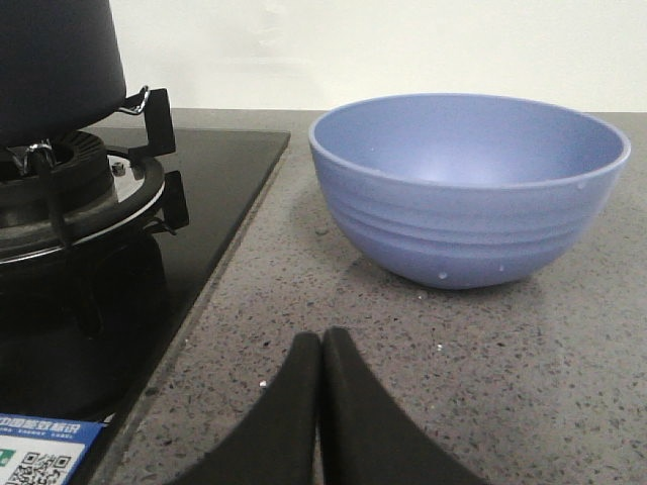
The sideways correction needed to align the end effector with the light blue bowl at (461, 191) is 2.0 inches to the right.
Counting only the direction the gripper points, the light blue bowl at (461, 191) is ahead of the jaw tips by 3.0 inches.
